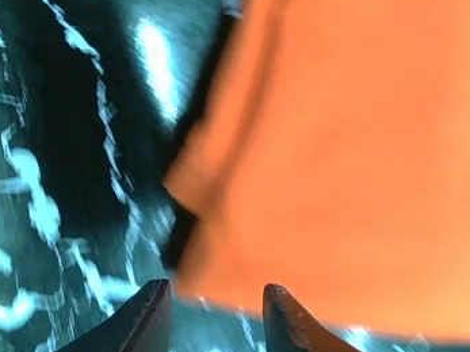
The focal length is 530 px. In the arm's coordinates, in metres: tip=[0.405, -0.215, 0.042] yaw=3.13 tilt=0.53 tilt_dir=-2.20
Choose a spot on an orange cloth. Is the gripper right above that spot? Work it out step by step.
Orange cloth: pixel (420, 149)
Going straight down, the gripper lands at: (195, 260)
Offset right in the image ≈ 0.066 m
Offset up in the image ≈ 0.036 m
Image right, in the arm's axes = (cos(yaw), sin(yaw)) = (cos(3.13), sin(3.13)) = (-1.000, 0.012)
Image up, in the arm's axes = (-sin(yaw), cos(yaw)) = (-0.012, -1.000)
Move = offset right × image right + offset up × image up = 0.066 × (-1.000, 0.012) + 0.036 × (-0.012, -1.000) = (-0.066, -0.035) m
New position = tip + move = (0.405, -0.215) + (-0.066, -0.035) = (0.339, -0.250) m
Length of the move = √((-0.066)² + (-0.035)²) = 0.075 m
Lined up (within 0.02 m)? 0.075 ≥ 0.02, so no
